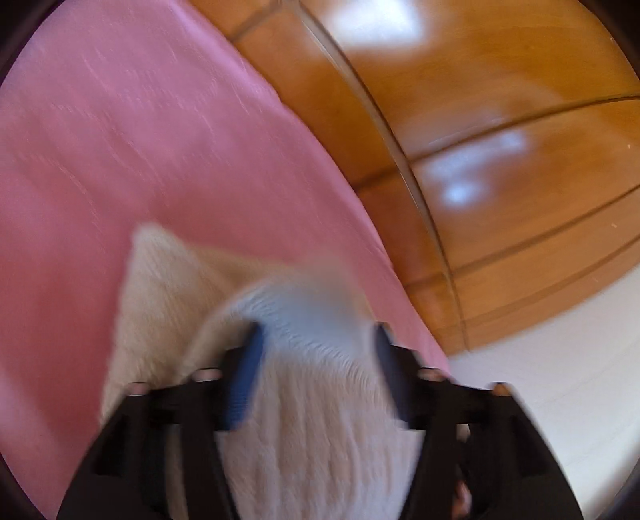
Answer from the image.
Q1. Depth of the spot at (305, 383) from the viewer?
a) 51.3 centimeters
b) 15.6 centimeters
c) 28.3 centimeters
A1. b)

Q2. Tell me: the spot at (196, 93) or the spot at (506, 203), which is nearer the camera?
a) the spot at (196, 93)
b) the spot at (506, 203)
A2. a)

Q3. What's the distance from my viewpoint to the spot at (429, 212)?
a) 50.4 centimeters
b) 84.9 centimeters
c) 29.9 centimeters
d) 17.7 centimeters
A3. a)

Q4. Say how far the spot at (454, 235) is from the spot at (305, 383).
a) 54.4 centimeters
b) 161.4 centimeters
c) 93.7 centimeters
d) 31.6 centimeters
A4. a)

